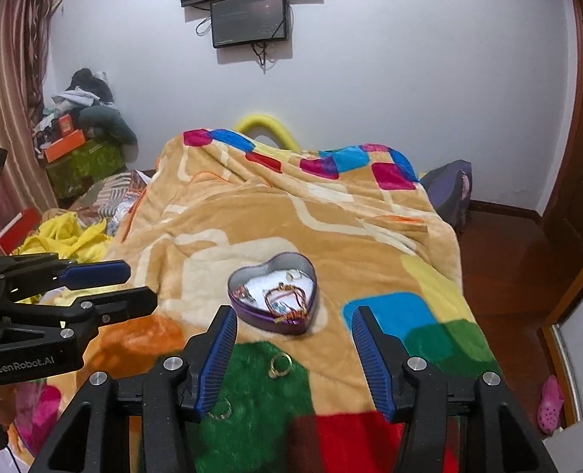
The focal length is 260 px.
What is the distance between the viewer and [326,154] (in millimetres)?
803

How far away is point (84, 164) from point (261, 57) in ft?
4.030

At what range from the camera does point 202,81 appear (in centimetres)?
128.0

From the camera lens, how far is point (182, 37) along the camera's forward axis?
1.108 metres

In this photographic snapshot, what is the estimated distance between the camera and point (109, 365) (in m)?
0.186

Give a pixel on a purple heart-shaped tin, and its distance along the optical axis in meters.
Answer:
[274, 292], 0.293 meters

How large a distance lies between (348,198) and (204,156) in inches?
15.67

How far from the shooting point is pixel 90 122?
3.876 feet

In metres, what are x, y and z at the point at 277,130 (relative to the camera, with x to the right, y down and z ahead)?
(-0.076, -0.592, 1.395)

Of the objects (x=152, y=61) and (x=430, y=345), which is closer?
(x=430, y=345)

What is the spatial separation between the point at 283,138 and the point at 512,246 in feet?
5.038

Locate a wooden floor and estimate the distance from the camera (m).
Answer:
(501, 238), 1.270 m

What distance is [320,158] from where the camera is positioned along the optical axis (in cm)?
80.6

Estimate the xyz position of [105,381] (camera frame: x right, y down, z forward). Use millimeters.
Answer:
(-59, 45, 58)

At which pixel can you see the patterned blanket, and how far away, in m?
[343,230], 0.401 m

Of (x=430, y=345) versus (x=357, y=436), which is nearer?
(x=357, y=436)

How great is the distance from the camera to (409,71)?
110.0 centimetres

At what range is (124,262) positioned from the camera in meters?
0.172

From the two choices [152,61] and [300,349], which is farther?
[152,61]

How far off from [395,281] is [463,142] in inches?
57.19
